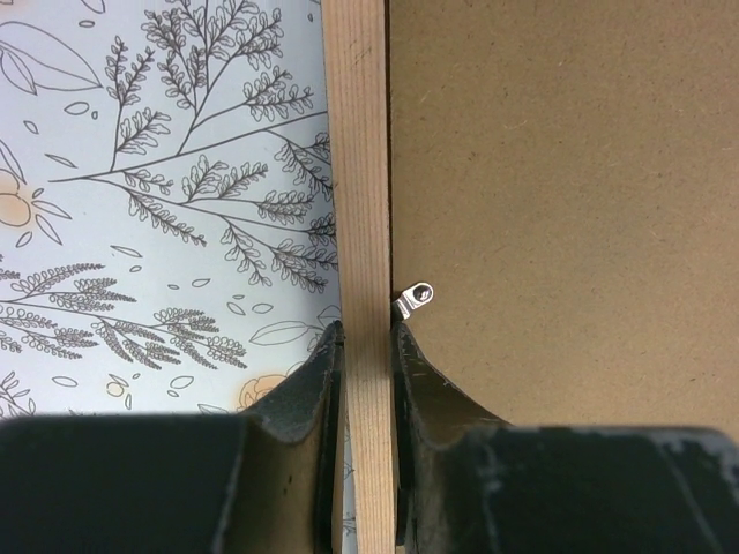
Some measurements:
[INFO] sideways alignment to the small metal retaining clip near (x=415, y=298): Right by 15 mm
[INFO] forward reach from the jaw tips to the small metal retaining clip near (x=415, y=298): 11 mm
